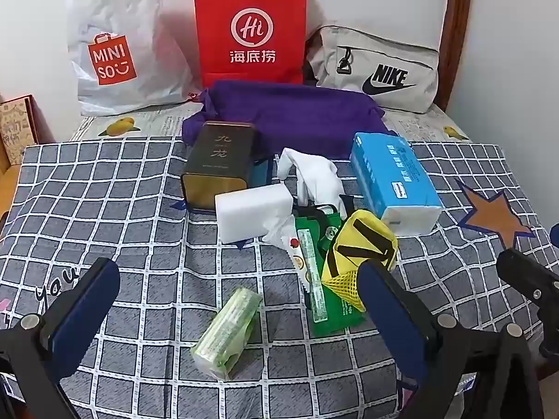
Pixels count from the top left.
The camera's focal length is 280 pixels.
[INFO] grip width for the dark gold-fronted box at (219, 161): 7.8 centimeters
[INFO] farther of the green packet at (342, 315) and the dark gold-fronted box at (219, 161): the dark gold-fronted box
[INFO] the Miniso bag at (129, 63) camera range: 47.2 centimeters
